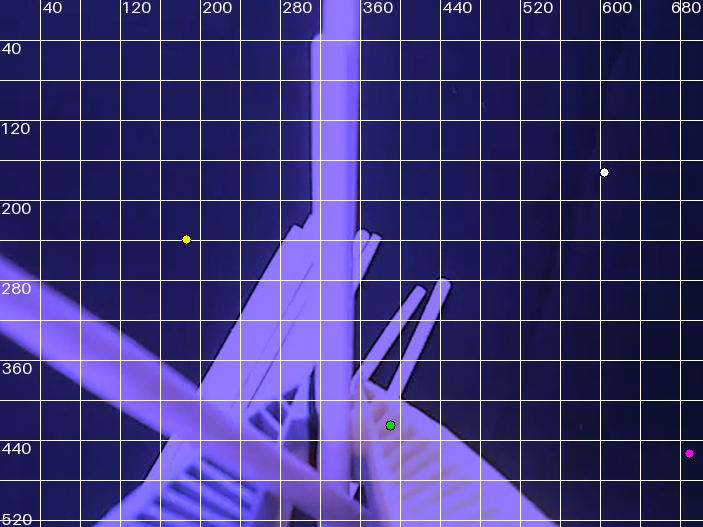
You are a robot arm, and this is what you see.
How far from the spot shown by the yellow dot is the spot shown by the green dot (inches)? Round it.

8

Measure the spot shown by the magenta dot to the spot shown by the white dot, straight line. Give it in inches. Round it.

5

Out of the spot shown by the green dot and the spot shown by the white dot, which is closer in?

spot shown by the green dot

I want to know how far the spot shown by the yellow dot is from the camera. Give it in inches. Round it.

12

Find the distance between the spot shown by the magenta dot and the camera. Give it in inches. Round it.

10

